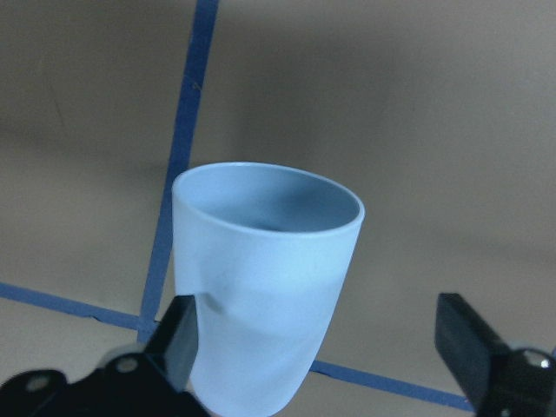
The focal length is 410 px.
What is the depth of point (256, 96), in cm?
19.9
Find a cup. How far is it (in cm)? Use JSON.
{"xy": [265, 232], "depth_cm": 13.6}
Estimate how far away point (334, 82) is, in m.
0.197
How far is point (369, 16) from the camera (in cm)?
18.8
